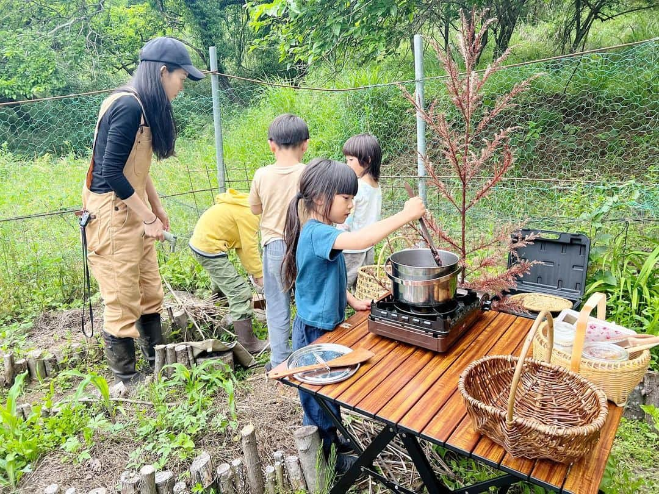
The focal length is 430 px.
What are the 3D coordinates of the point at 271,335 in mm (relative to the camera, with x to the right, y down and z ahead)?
(-394, 607, 2922)

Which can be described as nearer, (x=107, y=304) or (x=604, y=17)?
(x=107, y=304)

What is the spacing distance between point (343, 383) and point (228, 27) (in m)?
18.0

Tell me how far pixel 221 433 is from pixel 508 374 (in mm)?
1607

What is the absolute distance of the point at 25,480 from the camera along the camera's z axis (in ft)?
7.00

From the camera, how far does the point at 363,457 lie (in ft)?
5.74

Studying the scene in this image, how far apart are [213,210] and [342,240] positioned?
1553 mm

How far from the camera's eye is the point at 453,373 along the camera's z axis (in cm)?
169

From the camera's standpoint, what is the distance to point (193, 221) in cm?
543

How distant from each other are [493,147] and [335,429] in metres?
1.67

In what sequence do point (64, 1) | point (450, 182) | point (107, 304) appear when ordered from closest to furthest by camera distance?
point (107, 304) < point (450, 182) < point (64, 1)

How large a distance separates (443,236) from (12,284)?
4121 mm

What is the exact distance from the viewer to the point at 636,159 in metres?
6.21

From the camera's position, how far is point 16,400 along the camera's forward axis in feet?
9.10

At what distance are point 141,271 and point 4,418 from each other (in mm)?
1112

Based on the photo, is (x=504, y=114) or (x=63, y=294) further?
(x=504, y=114)

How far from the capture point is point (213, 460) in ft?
7.18

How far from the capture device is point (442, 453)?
2379 millimetres

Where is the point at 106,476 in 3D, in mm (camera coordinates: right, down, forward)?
(-1101, 1131, 2111)

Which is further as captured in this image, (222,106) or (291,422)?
(222,106)

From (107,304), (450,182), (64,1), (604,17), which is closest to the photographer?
(107,304)

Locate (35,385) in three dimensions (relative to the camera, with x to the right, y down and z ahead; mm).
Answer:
(-2094, 990, 3049)

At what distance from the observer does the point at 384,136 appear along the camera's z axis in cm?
628
